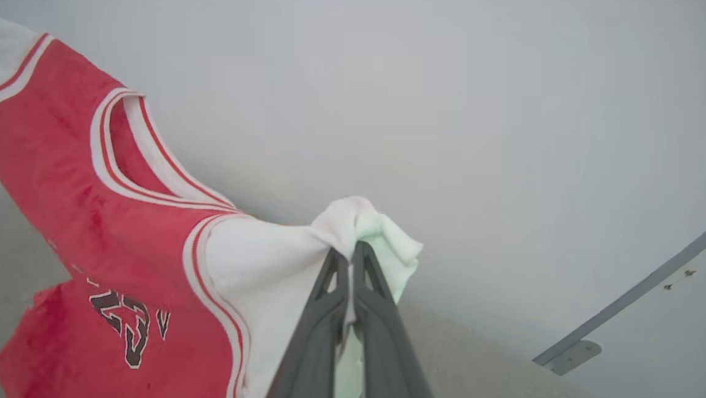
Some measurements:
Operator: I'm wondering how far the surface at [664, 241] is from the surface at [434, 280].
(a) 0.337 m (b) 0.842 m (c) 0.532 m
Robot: (a) 0.337 m
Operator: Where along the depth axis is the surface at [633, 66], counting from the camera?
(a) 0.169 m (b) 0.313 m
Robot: (b) 0.313 m
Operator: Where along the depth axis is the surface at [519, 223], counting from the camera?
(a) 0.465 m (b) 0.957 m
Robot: (a) 0.465 m
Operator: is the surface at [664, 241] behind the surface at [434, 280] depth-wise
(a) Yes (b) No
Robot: (b) No
